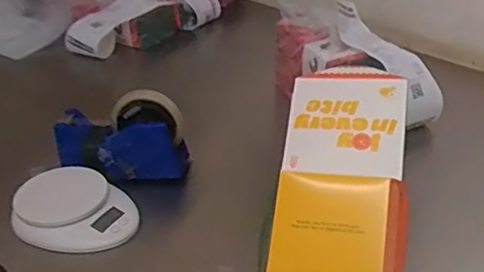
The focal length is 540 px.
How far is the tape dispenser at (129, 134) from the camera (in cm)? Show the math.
Edges: (55, 141), (185, 141)
Real span ≈ 16.9 cm
Span in the image = 185 − 55 = 130 px
Distance = focal length × real span ÷ span in the image = 540 × 16.9 ÷ 130 = 70.2 cm
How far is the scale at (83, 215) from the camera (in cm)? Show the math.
Edges: (11, 210), (138, 210)
Real span ≈ 15.3 cm
Span in the image = 138 − 11 = 127 px
Distance = focal length × real span ÷ span in the image = 540 × 15.3 ÷ 127 = 65.1 cm
